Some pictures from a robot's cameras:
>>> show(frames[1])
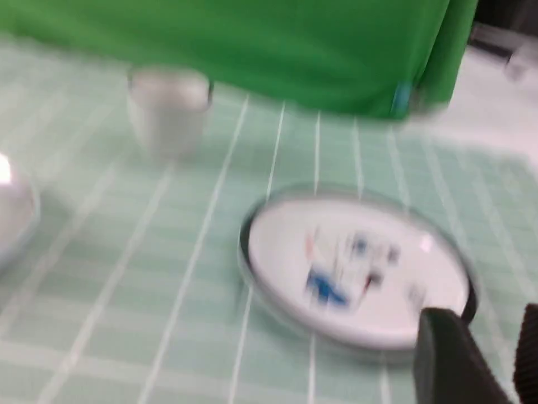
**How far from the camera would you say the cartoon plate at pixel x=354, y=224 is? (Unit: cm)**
47.3 cm

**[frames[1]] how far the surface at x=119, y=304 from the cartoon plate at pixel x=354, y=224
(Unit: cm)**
22.4 cm

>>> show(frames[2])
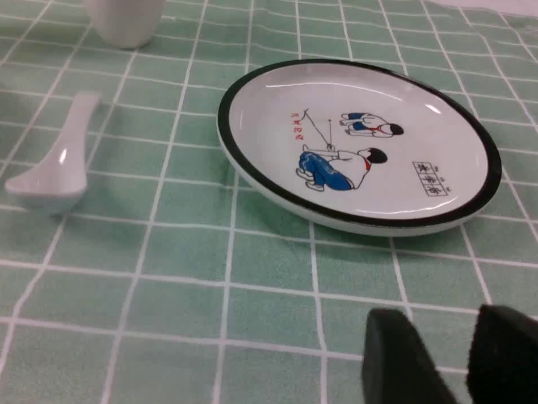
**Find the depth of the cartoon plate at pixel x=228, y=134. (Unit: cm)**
34.1 cm

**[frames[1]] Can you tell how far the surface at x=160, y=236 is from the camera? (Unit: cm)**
41.6 cm

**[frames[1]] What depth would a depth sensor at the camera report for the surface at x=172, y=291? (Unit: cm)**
36.8 cm

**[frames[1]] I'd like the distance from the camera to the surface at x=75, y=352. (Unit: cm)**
31.1 cm

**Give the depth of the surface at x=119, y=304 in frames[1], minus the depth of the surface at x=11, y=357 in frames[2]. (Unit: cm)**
12.0 cm

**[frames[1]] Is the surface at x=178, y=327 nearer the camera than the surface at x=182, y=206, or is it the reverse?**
The surface at x=178, y=327

